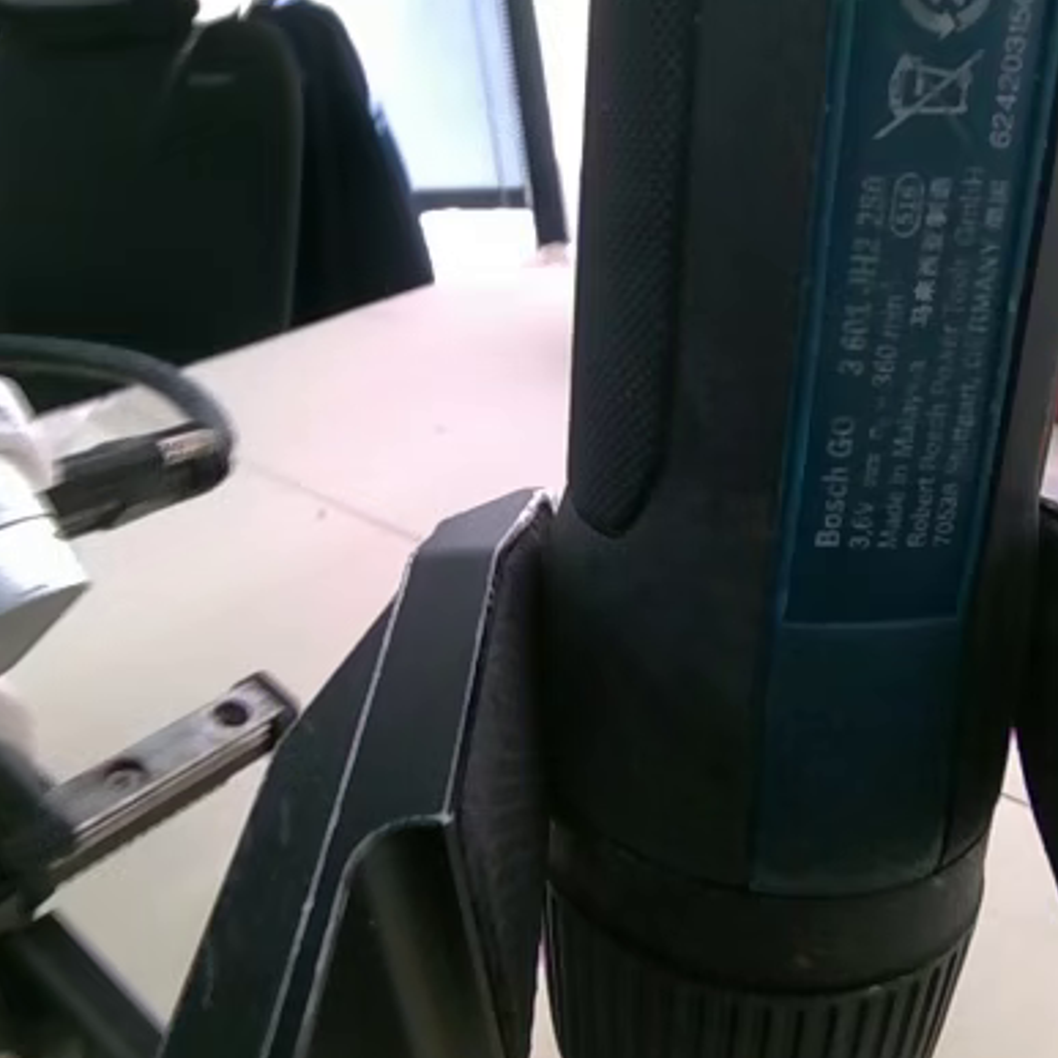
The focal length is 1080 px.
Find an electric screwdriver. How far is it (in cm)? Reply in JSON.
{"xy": [854, 34], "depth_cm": 6.0}
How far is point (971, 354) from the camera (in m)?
0.07
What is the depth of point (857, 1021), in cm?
8.2
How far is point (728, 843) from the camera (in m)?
0.08
